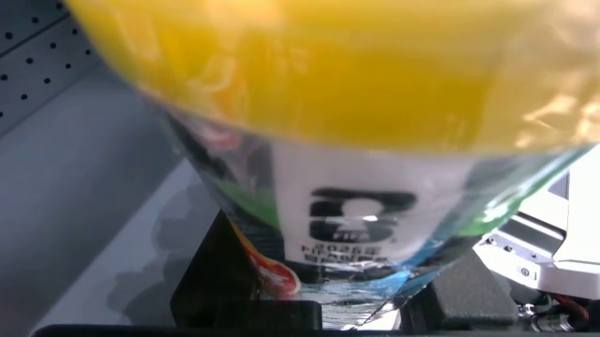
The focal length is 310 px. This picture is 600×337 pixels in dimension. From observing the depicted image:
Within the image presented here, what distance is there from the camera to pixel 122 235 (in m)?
0.243

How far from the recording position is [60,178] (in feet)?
0.863

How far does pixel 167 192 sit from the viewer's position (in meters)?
0.266

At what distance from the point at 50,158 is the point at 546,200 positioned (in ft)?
1.766

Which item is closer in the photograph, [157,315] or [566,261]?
[157,315]

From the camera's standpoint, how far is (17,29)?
0.840 feet

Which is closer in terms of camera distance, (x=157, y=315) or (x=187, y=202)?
(x=157, y=315)

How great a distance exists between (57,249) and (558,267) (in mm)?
484

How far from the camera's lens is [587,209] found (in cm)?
37.6

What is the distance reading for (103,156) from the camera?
10.91 inches

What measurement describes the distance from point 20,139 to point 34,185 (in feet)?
0.181

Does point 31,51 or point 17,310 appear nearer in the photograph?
point 17,310

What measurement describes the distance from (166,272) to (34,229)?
11.2 cm

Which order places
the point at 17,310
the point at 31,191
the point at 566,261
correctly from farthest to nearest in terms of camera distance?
the point at 566,261, the point at 31,191, the point at 17,310

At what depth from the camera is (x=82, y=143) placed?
0.925 ft

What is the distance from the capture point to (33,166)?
26.6 centimetres

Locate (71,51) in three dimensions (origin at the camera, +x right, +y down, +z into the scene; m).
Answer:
(-0.224, -0.117, 0.300)

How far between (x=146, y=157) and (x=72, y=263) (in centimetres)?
10.1

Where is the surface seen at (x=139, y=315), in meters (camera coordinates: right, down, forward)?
(-0.114, 0.102, 0.216)

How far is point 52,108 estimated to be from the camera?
0.299 meters

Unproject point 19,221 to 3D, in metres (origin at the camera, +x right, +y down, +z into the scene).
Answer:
(-0.222, 0.040, 0.242)

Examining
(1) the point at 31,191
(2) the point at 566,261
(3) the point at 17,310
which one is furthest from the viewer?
(2) the point at 566,261

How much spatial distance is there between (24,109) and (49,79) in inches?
1.39
